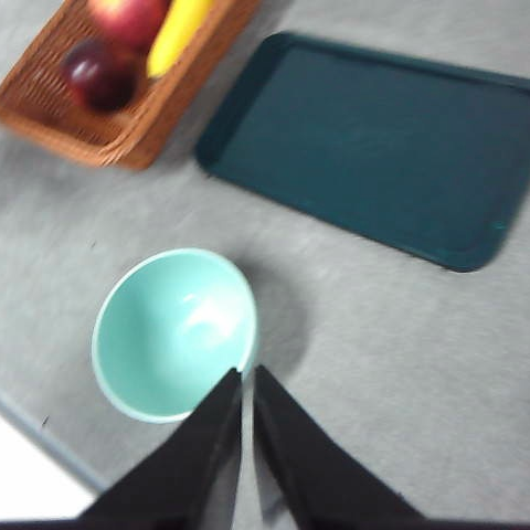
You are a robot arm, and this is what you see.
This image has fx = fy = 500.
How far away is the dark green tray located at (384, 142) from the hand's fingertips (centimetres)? Around 32.2 cm
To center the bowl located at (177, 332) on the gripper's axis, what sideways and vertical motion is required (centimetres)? 5.4 cm to the left, 12.1 cm down
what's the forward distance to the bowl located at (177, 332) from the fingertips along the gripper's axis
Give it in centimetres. Around 24.2 cm
